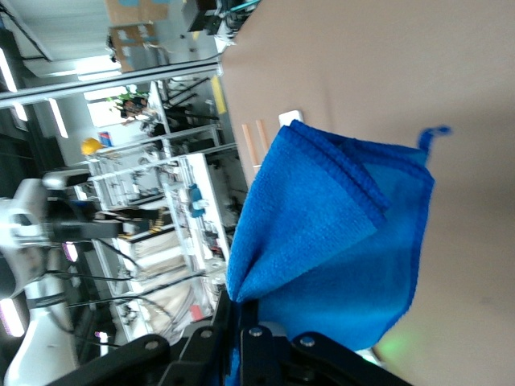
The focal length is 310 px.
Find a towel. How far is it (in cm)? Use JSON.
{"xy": [327, 243], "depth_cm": 14.6}
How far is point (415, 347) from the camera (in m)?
0.66
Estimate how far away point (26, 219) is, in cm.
42.8
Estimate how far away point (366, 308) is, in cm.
16.5
